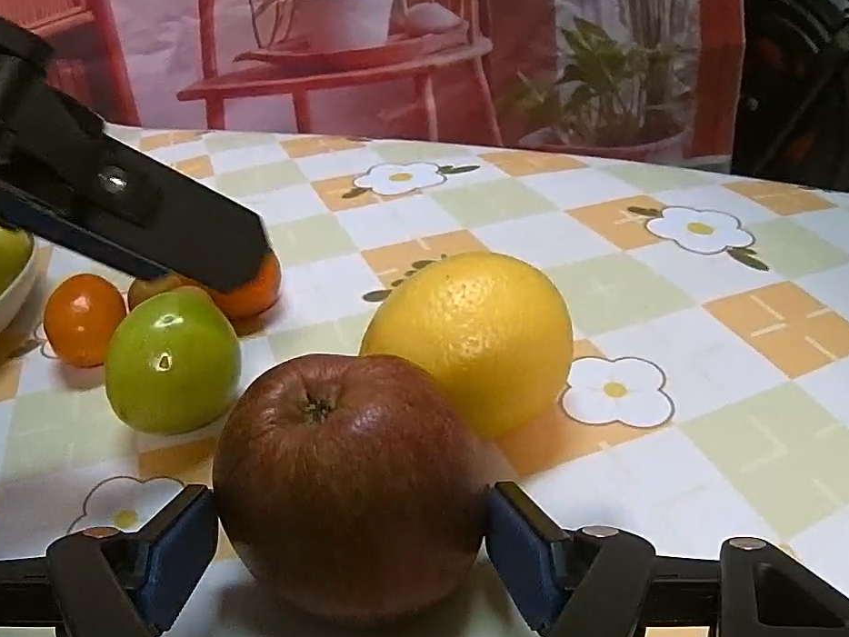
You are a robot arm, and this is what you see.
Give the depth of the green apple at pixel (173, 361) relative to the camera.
8.2 inches
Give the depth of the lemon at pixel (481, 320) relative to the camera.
7.1 inches
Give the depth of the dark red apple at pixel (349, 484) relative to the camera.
4.7 inches
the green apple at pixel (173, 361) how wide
1.9 inches
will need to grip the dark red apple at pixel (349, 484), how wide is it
2.2 inches
